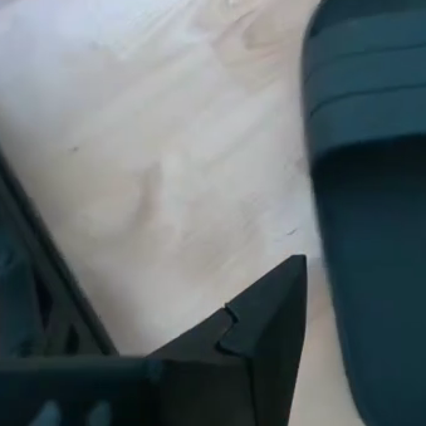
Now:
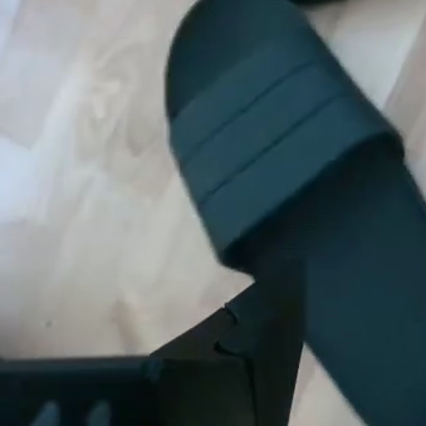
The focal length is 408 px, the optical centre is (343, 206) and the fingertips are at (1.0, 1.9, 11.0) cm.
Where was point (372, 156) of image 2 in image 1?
out of view
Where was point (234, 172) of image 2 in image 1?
[365, 92]
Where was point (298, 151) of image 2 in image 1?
out of view
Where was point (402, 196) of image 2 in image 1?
out of view
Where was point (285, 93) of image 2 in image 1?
out of view
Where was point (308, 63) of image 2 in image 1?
out of view
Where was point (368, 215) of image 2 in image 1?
out of view
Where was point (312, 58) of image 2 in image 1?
out of view
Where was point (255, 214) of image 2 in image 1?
[369, 136]
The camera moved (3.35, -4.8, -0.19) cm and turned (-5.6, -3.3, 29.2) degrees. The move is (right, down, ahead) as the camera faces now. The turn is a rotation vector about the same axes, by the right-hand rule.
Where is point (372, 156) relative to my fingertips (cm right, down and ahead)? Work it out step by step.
Match in image 1: out of view, so can't triangulate
Depth by eye ≈ 17.6 cm
Right of the camera = (x - centre x) × depth / focal length = (372 - 343) × 17.6 / 408 = 1.3 cm
Down from the camera = (y - centre y) × depth / focal length = (156 - 206) × 17.6 / 408 = -2.2 cm
From the fingertips = (right, down, depth) - fingertips = (1.3, -2.2, 17.6) - (1.0, 1.9, 11.0) = (0.3, -4.1, 6.6) cm
Between the fingers? no
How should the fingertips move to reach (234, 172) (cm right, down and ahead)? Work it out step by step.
Match in image 1: (365, 92)
Lens distortion: small
Without the rotation = (365, 92) rotated by (5.6, 3.3, -29.2) degrees = (318, 47)
Disparity in y = 47 - 172 = -125 px
Pixels from centre = 47 - 206 = -159 px
Depth = (focal length × move down - pixels from centre × move ahead) / disparity = (408 × (-4.8) - (-159) × (-0.19)) / (-125) = (-1958.4 - 30.21) / (-125) = -1988.61 / (-125) = 15.9 cm
Right of the camera = (x - centre x) × depth / focal length = (234 - 343) × 15.9 / 408 = -4.2 cm
Down from the camera = (y - centre y) × depth / focal length = (172 - 206) × 15.9 / 408 = -1.3 cm
From the fingertips = (right, down, depth) - fingertips = (-4.2, -1.3, 15.9) - (1.0, 1.9, 11.0) = (-5.2, -3.2, 4.9) cm
Between the fingers? no
